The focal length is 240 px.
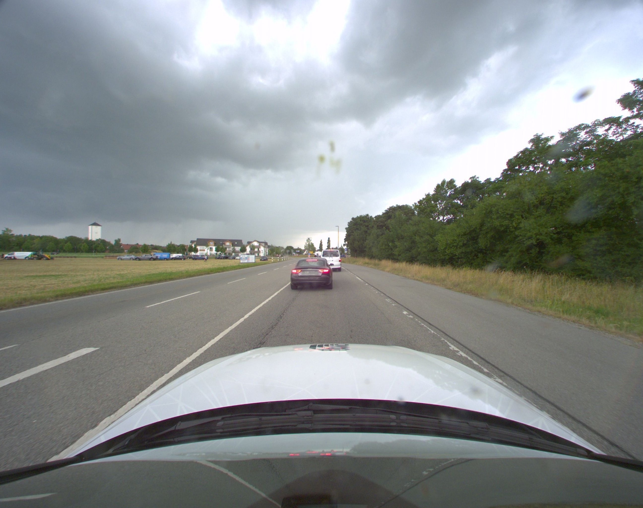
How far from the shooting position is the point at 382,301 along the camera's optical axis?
7.55 m

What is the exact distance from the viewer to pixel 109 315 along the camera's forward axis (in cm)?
626

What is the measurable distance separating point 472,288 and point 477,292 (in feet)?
1.57

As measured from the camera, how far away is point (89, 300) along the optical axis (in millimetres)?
8562

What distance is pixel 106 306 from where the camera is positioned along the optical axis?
24.6 feet

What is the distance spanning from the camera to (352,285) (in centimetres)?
1156

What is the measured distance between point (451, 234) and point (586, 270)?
8829 mm

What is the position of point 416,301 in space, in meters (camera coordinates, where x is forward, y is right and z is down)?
(7.74, 2.91, 1.56)

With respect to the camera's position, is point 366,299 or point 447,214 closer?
point 366,299

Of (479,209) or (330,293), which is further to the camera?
(479,209)

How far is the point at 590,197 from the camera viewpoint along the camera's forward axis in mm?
9625

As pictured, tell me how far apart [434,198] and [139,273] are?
41.0m

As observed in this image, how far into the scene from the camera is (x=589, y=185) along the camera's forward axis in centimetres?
1070

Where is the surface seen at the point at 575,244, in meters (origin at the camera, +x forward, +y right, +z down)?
(11.91, 12.36, -0.38)

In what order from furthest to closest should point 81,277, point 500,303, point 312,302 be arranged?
point 81,277, point 500,303, point 312,302

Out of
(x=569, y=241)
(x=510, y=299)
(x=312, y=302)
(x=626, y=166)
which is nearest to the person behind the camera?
(x=312, y=302)

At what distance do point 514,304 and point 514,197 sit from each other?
1169 centimetres

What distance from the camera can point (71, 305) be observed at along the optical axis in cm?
779

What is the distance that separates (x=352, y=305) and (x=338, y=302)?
59 centimetres

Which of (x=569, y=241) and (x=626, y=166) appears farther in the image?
(x=569, y=241)

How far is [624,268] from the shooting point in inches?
386

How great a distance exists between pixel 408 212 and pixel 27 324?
181ft

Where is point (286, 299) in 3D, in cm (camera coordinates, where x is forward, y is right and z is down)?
(830, -137, 160)
